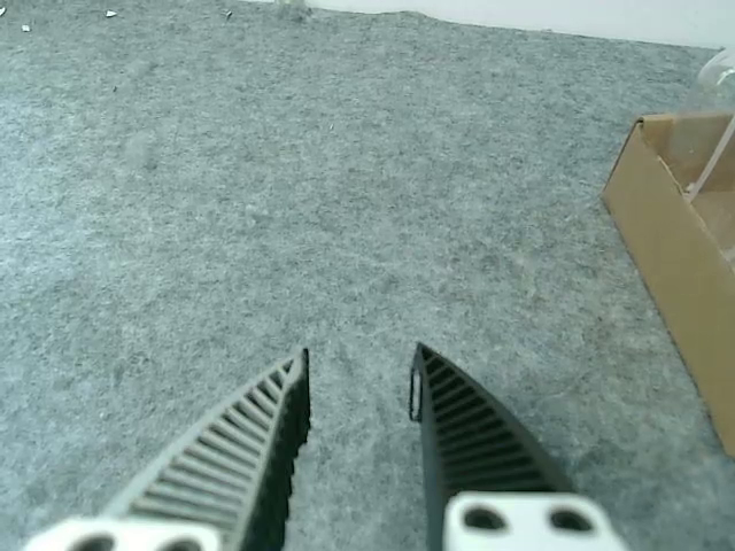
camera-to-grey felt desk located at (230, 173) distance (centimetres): 27.8
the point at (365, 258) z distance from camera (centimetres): 24.5
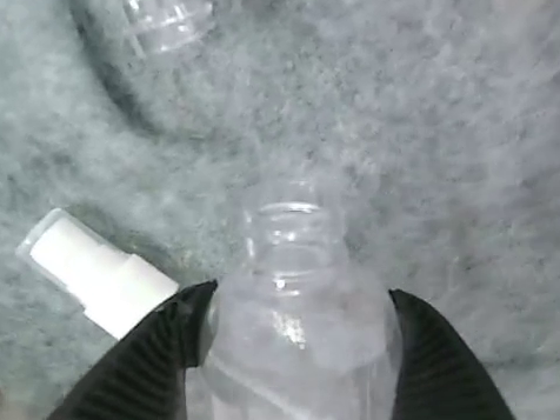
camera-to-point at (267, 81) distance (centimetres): 14.0
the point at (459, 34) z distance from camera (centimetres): 13.2
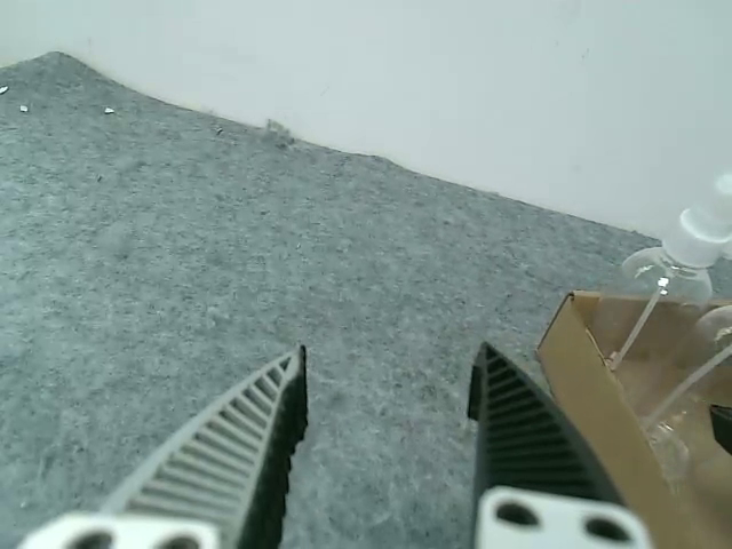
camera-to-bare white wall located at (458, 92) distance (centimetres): 53.0
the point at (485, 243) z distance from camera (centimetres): 48.1
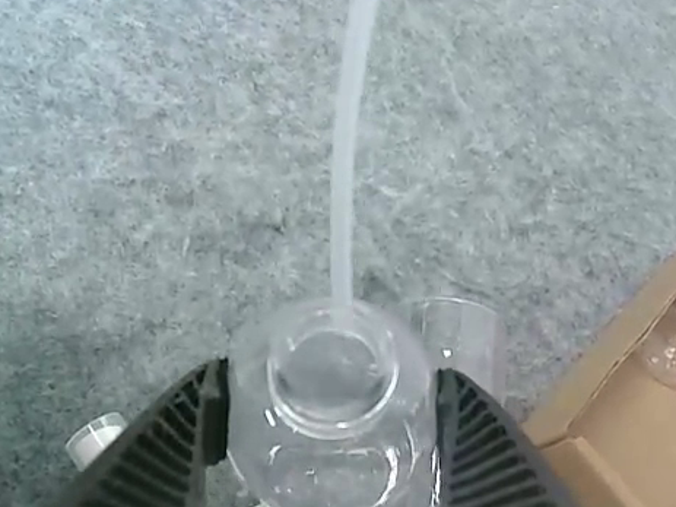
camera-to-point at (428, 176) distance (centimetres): 27.9
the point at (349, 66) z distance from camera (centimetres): 28.8
